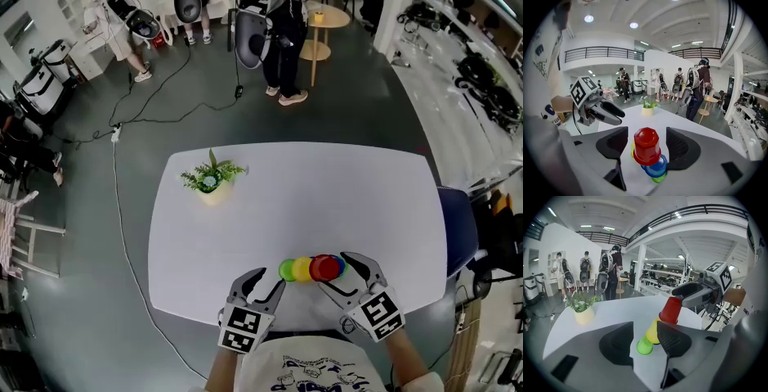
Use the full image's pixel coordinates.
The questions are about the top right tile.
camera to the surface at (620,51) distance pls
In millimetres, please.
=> 3200 millimetres
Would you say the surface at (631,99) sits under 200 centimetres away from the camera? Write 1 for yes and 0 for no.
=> 0
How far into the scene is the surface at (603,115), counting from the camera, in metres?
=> 0.139 metres
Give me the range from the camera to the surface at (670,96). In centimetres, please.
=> 357.4 centimetres
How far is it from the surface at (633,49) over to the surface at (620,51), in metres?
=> 1.136 metres
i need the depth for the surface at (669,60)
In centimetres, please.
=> 300.9 centimetres
